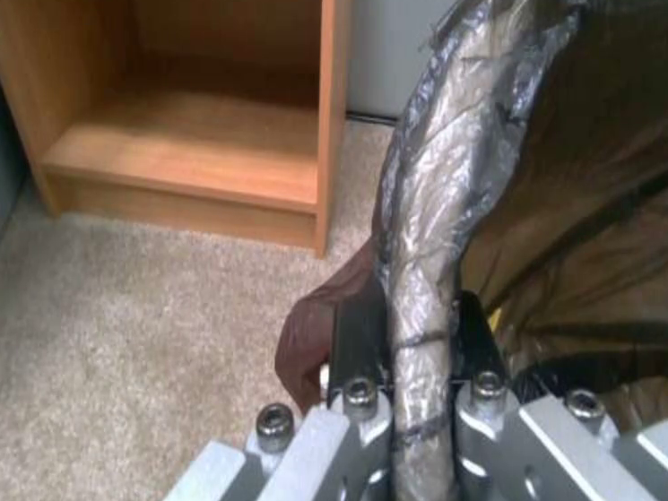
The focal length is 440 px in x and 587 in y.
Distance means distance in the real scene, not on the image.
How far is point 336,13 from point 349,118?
0.397 m

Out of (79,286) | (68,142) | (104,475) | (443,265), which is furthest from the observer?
(68,142)

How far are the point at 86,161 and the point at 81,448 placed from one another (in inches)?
11.74

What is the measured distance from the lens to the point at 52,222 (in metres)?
0.613

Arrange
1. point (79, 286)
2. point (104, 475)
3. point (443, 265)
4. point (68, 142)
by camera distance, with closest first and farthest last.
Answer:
point (443, 265) → point (104, 475) → point (79, 286) → point (68, 142)

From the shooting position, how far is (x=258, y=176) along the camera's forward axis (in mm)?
614

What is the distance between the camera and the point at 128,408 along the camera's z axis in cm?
45.9

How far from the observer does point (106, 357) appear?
493 millimetres

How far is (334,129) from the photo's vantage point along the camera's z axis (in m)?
0.575

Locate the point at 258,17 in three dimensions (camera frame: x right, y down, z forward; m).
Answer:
(-0.125, -0.292, 0.758)

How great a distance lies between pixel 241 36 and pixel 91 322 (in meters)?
0.441

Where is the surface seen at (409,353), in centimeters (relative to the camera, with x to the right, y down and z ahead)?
(1.9, 1.9, 10.9)

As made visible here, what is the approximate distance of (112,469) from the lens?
1.375 feet

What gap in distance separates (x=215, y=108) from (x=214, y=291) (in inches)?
9.90

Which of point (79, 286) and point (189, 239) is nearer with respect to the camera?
point (79, 286)

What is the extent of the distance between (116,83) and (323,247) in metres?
0.401

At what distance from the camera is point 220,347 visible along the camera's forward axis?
1.686 feet

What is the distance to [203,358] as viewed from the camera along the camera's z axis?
50.4cm

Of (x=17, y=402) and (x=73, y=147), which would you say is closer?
(x=17, y=402)

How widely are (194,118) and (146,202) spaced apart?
0.125m

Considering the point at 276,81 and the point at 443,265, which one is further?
the point at 276,81

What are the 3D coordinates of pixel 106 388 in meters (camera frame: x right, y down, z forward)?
(-0.237, 0.109, 0.470)

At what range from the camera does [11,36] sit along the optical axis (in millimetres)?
525
